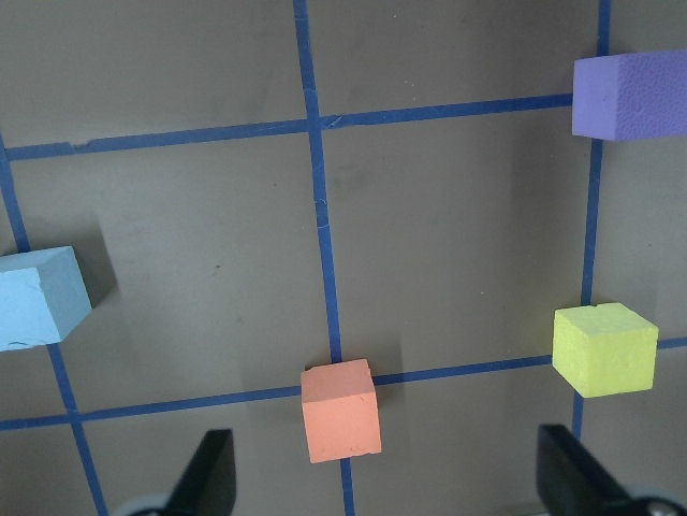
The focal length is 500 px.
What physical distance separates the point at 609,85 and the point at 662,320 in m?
0.250

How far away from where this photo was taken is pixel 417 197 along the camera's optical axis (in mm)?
424

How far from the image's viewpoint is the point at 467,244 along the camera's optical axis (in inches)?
17.36

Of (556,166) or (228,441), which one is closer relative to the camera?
(228,441)

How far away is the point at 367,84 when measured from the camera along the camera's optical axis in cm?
39.3

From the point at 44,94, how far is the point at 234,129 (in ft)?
0.469

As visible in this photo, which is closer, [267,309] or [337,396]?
[337,396]

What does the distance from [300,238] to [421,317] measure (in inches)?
5.27

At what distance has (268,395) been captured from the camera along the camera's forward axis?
1.539 feet

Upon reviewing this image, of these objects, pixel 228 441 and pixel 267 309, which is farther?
pixel 267 309

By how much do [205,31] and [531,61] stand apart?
25.5 centimetres

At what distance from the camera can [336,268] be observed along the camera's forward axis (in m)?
0.437

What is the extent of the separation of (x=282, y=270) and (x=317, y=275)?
0.099 feet

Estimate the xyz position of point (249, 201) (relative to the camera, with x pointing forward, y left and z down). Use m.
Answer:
(0.413, 0.080, -0.047)

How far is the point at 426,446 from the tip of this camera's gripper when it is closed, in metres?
0.373

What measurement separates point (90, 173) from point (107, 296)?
0.342 ft

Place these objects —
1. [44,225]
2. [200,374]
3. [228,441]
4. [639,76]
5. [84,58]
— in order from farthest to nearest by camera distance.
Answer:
[200,374] → [44,225] → [84,58] → [639,76] → [228,441]

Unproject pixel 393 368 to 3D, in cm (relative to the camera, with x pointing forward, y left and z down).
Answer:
(47.1, -4.5, 10.4)

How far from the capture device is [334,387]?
0.425 m

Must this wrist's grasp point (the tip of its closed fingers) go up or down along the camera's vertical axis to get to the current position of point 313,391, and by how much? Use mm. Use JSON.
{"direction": "down", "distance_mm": 56}

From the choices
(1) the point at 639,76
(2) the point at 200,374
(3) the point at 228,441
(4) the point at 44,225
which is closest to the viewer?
(3) the point at 228,441

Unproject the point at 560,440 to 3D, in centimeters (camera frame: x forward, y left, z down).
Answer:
(13.2, -5.7, 4.8)

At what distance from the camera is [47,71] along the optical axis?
37.1cm

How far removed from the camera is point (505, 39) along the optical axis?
0.392 meters

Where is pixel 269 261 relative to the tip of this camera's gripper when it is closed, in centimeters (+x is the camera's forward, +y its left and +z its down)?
(27.0, 7.7, -5.4)

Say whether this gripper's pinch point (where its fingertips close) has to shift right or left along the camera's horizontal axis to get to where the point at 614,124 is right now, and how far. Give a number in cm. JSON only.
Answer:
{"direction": "right", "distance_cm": 18.1}

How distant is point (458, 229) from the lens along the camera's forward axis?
43.6 centimetres
